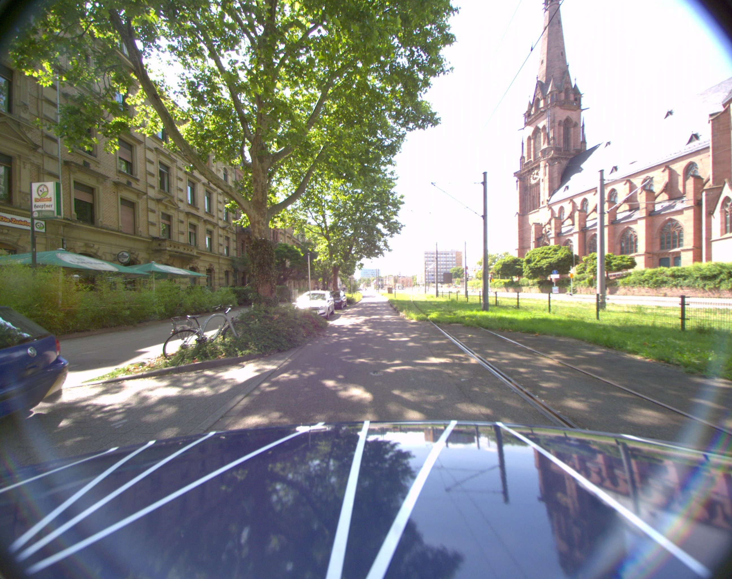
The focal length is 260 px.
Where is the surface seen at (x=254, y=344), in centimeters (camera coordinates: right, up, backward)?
(-275, -127, -622)

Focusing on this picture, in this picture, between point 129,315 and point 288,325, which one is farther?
point 129,315

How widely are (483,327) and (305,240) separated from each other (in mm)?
58057

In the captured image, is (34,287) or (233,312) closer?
(34,287)

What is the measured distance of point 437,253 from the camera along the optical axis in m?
33.4

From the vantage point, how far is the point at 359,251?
28.9 meters

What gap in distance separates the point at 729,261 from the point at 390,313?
36549 mm

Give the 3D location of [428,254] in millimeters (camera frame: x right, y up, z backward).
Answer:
(7926, 4877, -33500)

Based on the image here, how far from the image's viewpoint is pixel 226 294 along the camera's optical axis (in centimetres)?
1706

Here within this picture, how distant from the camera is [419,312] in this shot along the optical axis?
50.8ft

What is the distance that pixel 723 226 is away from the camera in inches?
1060

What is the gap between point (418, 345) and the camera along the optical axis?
737 centimetres

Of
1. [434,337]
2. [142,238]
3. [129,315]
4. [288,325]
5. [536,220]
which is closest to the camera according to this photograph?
[288,325]

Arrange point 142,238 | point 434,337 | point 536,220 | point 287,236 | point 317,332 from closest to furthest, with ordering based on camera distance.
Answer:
point 434,337, point 317,332, point 142,238, point 287,236, point 536,220

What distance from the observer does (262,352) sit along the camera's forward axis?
5978mm

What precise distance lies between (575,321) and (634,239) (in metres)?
47.7

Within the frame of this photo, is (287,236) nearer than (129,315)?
No

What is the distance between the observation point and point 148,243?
17799mm

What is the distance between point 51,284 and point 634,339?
55.8ft

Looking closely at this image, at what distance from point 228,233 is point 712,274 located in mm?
45926

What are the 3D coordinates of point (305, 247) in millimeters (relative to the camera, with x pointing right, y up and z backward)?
(-14355, 10444, -59482)

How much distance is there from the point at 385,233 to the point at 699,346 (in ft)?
69.8

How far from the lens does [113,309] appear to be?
953cm
